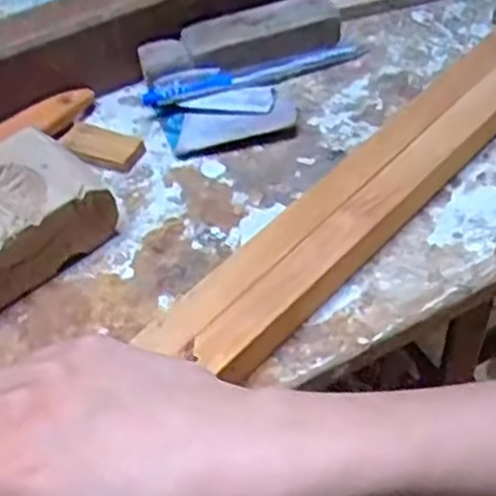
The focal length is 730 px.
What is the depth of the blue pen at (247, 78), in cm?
41.6
